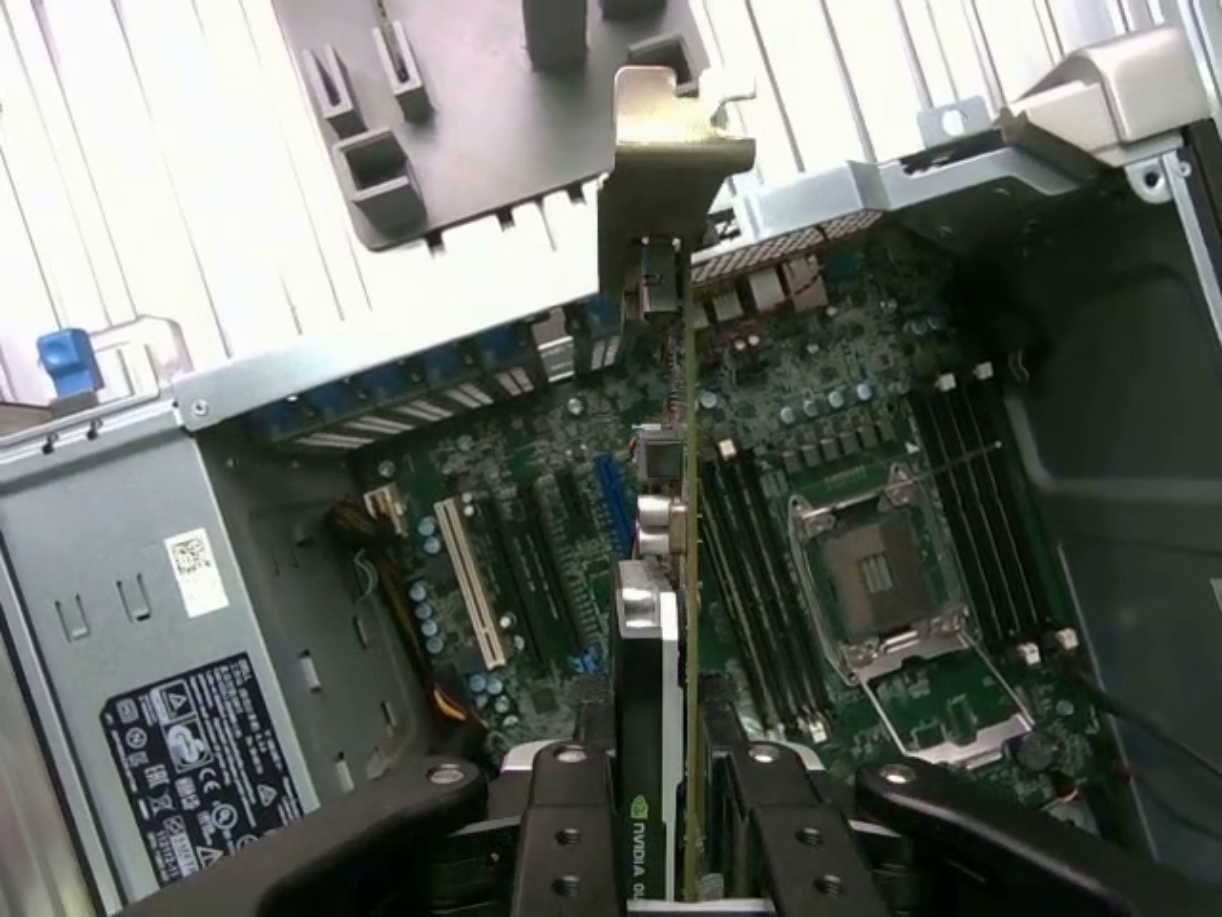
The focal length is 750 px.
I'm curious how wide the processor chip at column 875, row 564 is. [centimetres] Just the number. 4.7
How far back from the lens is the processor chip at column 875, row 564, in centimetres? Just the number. 38.7
